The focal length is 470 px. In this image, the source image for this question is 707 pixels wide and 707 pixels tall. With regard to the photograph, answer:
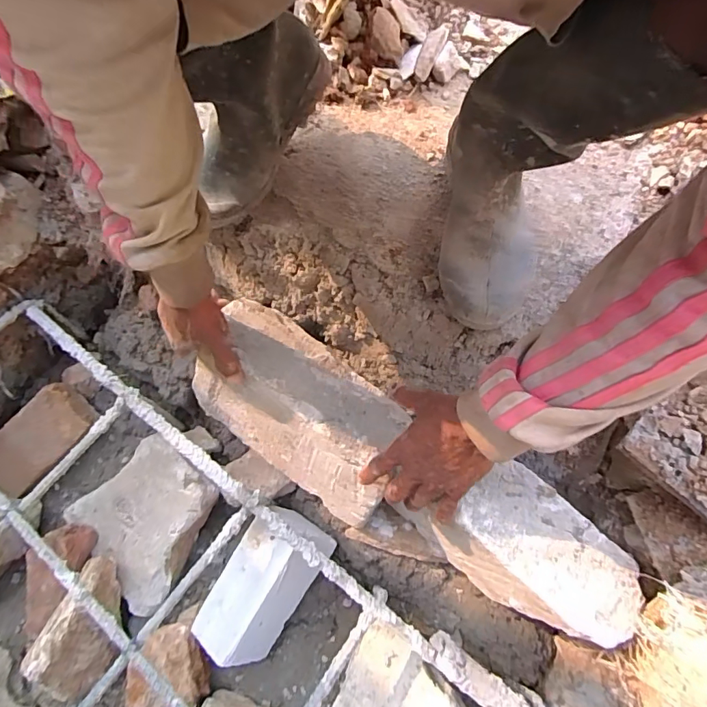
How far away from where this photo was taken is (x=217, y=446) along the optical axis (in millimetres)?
827

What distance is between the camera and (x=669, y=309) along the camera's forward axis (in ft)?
0.81

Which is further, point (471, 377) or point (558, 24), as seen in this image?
point (471, 377)

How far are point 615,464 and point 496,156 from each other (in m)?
0.38

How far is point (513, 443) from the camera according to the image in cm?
38.5

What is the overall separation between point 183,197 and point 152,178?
3.7cm

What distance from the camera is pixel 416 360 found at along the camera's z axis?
0.60 m

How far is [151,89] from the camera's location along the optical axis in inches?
13.29

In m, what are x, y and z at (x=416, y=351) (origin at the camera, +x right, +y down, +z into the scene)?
(0.080, -0.003, 0.593)

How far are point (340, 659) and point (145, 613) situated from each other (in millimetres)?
330

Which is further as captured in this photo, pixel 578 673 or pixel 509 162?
pixel 578 673

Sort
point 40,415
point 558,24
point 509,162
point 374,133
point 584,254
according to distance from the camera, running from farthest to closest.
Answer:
point 40,415
point 374,133
point 584,254
point 509,162
point 558,24

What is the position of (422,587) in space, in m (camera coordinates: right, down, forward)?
(0.106, 0.359, 0.721)

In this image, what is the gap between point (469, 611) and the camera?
2.313 ft

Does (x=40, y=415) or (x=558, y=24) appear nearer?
(x=558, y=24)

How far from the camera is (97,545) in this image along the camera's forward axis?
2.364ft

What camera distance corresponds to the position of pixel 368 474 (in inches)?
20.42

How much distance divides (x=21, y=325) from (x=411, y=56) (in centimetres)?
75.4

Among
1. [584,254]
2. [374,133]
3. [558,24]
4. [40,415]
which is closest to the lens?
[558,24]

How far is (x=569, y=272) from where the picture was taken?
561 mm

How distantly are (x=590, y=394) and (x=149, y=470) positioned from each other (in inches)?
26.14

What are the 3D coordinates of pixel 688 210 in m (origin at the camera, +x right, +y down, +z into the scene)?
(0.170, -0.073, 0.239)

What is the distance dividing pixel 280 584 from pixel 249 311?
1.252 feet
